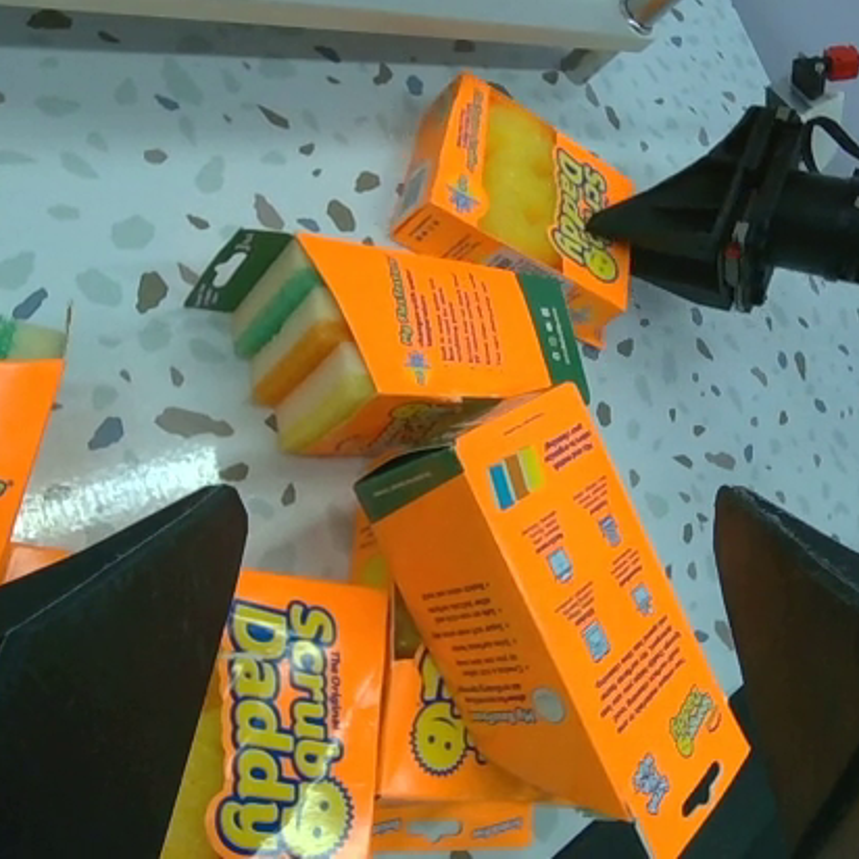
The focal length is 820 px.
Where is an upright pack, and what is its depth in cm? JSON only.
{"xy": [559, 607], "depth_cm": 27.5}
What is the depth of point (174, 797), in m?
0.12
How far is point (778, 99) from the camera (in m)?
0.50
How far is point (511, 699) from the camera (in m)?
0.28
